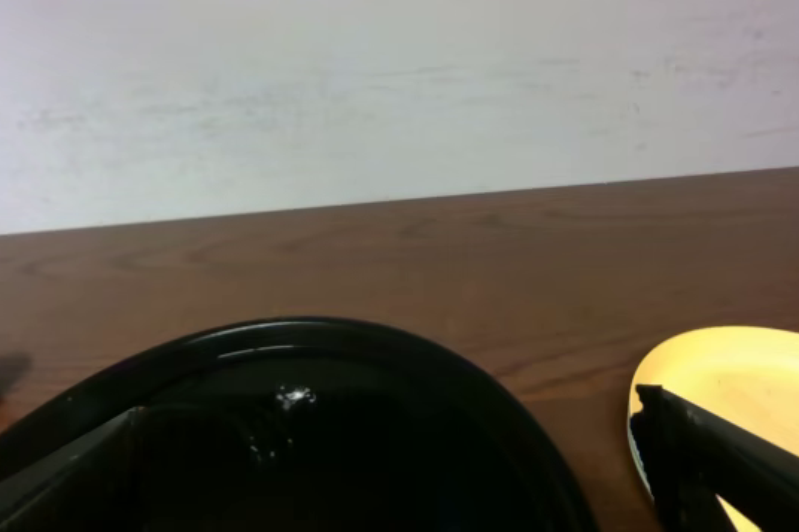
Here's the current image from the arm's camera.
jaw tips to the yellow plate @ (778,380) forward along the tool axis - 17.2 centimeters
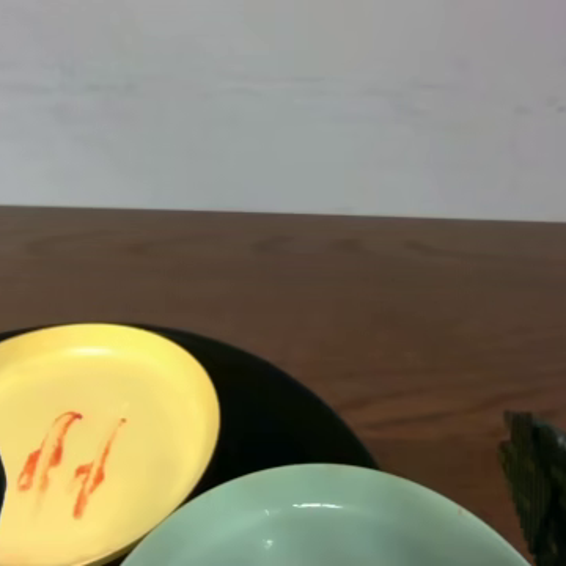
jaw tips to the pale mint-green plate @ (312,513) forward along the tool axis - 11.1 centimeters
